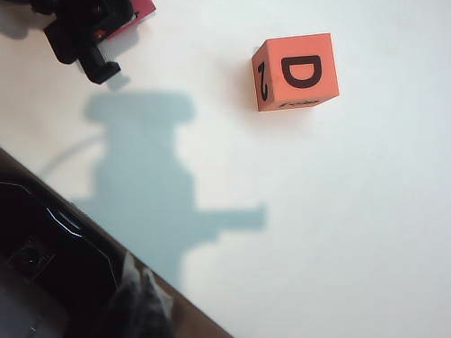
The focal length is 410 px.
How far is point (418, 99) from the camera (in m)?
0.374
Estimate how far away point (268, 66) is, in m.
0.325
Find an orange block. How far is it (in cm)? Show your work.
Position in the image: (295, 72)
Opposite edges: (254, 76), (334, 68)
Size in pixels = sqrt((334 - 254)**2 + (76 - 68)**2) = 80 px
Physical size ~ 6.5 cm
Depth = focal length * physical size / size in pixels = 410 * 6.5 / 80 = 33.3 cm
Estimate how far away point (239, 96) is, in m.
0.365
